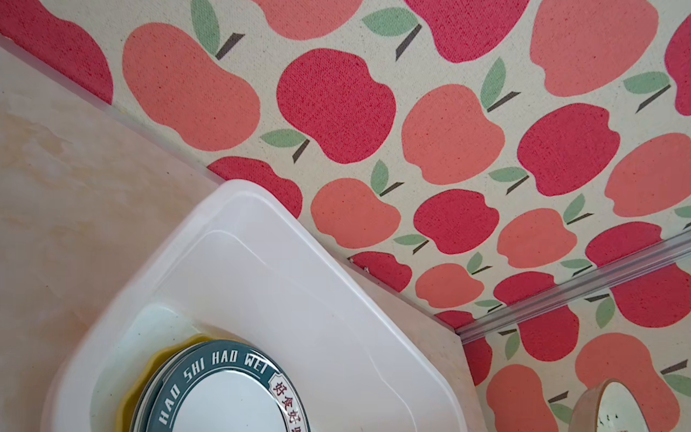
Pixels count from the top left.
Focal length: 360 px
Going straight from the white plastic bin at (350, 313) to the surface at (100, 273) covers 0.252 m.
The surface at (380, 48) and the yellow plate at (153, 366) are 0.435 m apart.
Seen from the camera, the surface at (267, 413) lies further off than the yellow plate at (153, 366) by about 0.054 m.
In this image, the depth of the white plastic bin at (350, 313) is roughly 0.346 m.
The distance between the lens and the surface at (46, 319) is 0.274 m.
